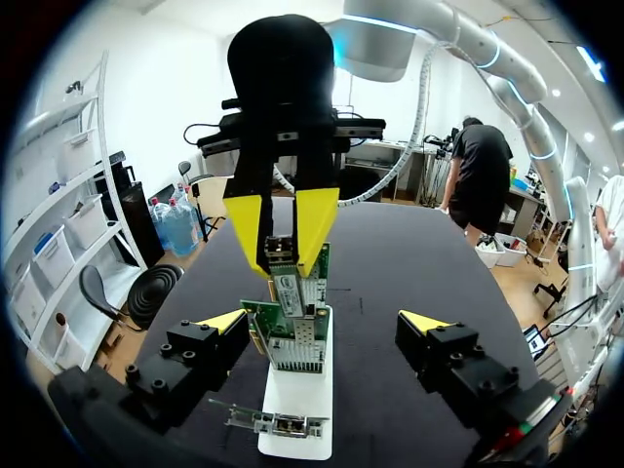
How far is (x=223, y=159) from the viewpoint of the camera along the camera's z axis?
2.69 meters

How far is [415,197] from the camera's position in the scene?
2646mm

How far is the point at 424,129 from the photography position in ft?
7.66

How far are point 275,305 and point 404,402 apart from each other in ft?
0.69

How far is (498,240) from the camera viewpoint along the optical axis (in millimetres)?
1443

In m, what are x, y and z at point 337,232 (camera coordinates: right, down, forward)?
(0.039, -0.015, 0.494)

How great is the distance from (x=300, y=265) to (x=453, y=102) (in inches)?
127.53

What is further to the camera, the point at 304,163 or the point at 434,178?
the point at 434,178

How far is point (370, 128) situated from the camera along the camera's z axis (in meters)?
0.13

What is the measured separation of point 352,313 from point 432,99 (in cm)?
309.2

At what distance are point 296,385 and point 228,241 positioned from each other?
355 millimetres

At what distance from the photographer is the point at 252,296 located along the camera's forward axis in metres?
0.32

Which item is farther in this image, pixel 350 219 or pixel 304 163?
pixel 350 219

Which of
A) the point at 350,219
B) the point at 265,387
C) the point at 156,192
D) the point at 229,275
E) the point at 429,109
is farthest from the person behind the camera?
the point at 429,109

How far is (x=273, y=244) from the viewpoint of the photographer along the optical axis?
0.303 ft

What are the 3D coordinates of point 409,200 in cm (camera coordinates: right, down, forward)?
(128.9, -56.4, 280.6)

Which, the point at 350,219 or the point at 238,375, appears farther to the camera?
the point at 350,219

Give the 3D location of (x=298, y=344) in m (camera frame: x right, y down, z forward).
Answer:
(-0.019, 0.090, 0.157)

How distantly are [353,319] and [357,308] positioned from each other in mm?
22

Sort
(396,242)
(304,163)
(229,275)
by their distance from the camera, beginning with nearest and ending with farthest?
(304,163) < (229,275) < (396,242)

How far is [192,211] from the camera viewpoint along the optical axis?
4.961ft

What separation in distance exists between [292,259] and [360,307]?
0.830 feet

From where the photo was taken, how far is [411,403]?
0.578 ft
